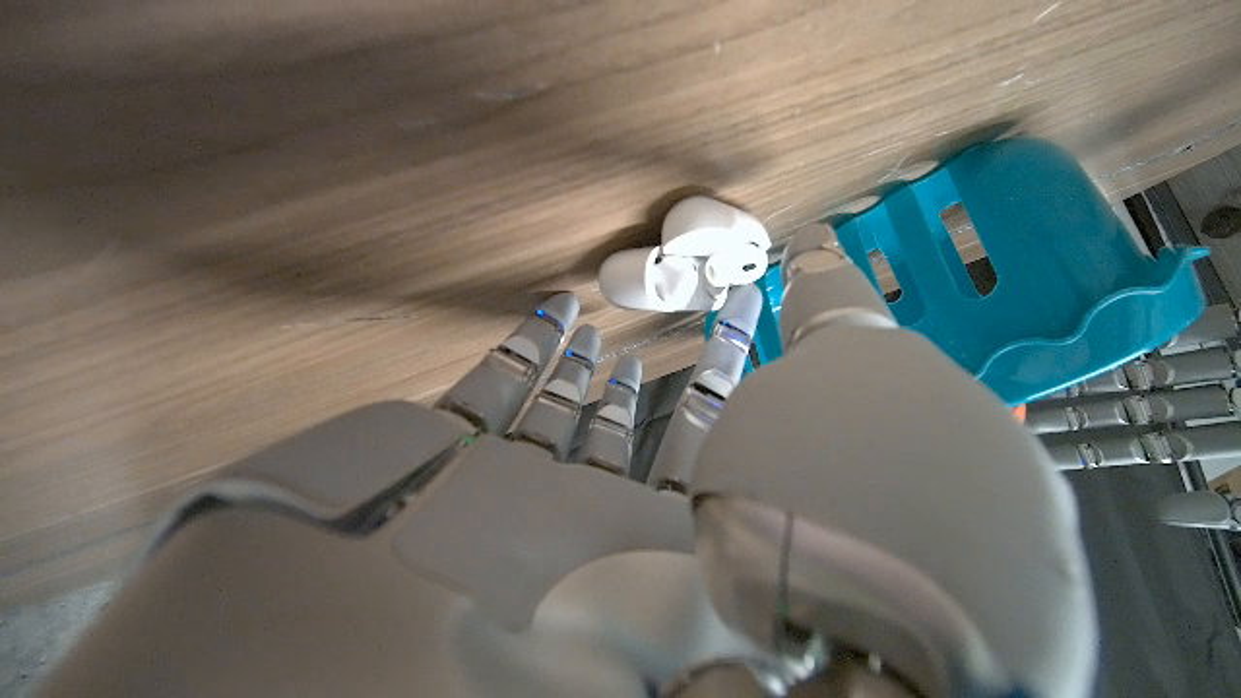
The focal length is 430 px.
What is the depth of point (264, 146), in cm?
7.5
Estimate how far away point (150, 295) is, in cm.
9.9
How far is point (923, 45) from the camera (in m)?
0.115
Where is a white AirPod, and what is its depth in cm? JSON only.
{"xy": [712, 241], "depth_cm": 13.7}
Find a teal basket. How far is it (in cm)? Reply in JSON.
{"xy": [1040, 320], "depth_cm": 16.5}
